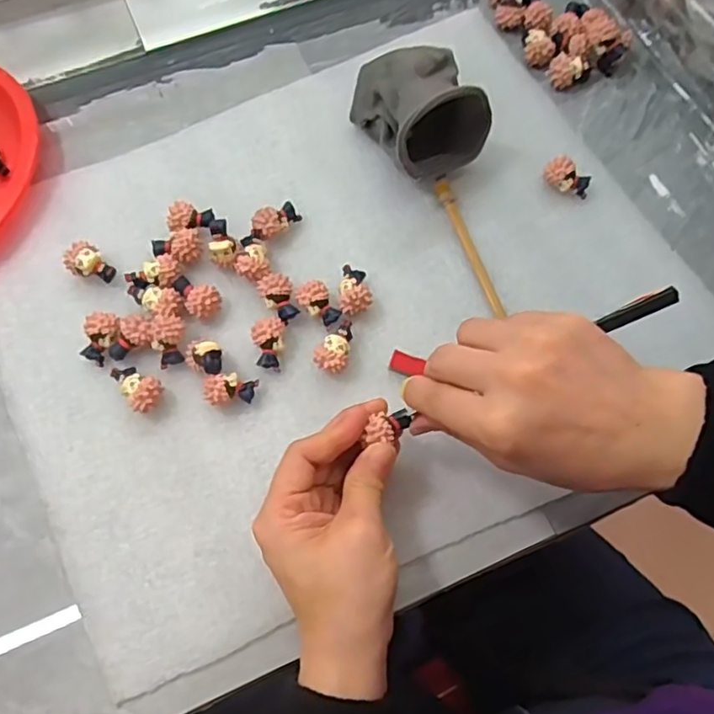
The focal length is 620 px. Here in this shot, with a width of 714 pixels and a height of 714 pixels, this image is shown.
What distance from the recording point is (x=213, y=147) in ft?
1.402

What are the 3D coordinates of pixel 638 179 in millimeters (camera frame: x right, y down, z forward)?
(194, -122, 425)

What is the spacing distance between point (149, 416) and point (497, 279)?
0.748 ft

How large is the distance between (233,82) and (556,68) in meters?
0.236

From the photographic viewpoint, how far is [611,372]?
261mm

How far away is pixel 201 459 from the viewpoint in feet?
1.142

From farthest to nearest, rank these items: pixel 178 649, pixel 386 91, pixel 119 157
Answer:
pixel 119 157, pixel 386 91, pixel 178 649

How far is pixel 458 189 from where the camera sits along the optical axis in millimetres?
411

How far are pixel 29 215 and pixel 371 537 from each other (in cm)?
30.9

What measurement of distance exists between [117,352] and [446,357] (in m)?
0.197

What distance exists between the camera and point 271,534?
286mm

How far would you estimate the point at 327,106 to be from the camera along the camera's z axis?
0.441 m

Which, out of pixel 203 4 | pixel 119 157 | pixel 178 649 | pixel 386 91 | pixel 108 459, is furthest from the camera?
pixel 203 4

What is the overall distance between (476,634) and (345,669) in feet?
0.875

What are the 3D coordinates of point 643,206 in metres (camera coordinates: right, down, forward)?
(0.194, -0.102, 0.418)

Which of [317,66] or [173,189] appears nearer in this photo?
[173,189]

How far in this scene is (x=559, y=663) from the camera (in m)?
0.460

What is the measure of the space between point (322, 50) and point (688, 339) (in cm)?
33.2

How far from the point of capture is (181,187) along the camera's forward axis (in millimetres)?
416

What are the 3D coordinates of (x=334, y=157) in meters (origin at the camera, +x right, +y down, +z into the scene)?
(-0.015, -0.138, 0.425)

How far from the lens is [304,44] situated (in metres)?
0.473

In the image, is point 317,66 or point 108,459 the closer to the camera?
point 108,459

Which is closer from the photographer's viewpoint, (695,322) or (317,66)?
(695,322)
